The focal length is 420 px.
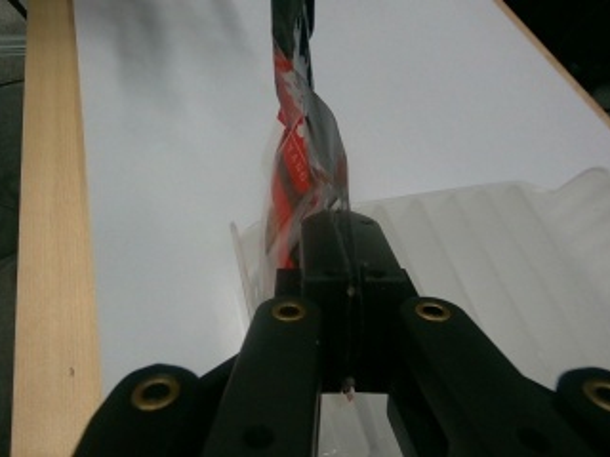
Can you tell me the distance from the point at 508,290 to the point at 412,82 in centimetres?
26.2

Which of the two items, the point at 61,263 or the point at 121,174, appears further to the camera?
the point at 121,174

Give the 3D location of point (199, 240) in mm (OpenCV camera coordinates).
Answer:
(-75, 9, 292)

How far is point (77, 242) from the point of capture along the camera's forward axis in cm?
29.6

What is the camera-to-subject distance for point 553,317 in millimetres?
233

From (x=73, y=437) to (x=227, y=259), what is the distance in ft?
0.450

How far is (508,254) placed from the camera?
0.821 ft

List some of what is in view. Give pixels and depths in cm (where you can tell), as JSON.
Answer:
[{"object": "tray", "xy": [557, 277], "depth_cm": 24.7}, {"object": "packet", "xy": [302, 151]}]

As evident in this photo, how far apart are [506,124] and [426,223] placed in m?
0.222

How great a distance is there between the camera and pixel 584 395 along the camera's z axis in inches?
2.25

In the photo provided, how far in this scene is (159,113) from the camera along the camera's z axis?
1.151 feet

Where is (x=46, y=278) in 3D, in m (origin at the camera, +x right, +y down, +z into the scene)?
(-0.177, 0.035, 0.279)

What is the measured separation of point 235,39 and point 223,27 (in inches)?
0.85

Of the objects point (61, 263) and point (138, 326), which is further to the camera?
point (61, 263)

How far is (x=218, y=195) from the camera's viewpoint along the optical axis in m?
0.315

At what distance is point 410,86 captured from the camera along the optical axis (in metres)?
0.420

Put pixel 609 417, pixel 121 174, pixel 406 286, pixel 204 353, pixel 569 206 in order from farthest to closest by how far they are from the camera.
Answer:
pixel 121 174, pixel 569 206, pixel 204 353, pixel 406 286, pixel 609 417

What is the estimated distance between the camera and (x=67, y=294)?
27.6 cm
